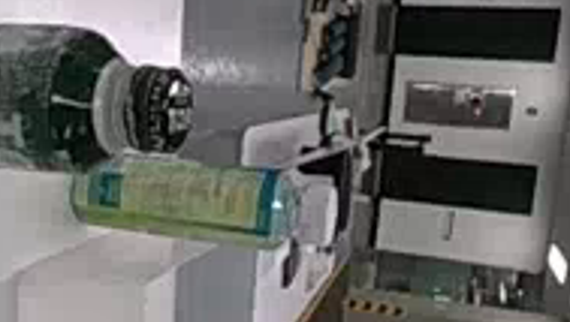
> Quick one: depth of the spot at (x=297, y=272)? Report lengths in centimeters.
~177.6 centimeters
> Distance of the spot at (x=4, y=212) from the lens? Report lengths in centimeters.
~37.3 centimeters
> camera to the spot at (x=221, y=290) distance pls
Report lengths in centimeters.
~63.4 centimeters
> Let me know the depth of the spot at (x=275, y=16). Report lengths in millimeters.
~4108 millimeters
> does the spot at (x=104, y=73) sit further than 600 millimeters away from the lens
no
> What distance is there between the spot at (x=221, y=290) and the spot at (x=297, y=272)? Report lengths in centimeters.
~115.9 centimeters
